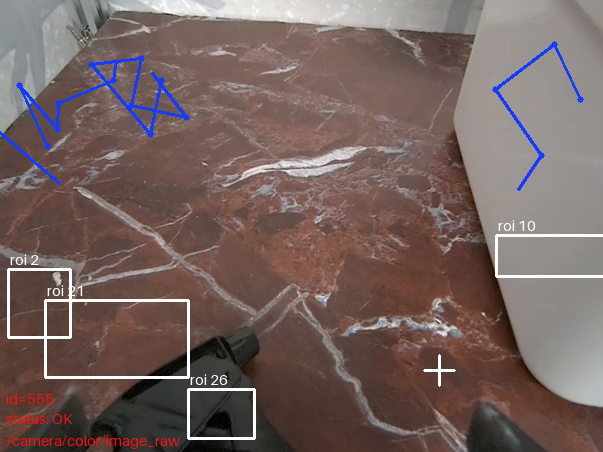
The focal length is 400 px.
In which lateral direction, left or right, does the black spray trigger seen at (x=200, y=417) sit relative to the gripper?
The answer is left.

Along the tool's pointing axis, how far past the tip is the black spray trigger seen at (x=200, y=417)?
33 millimetres.

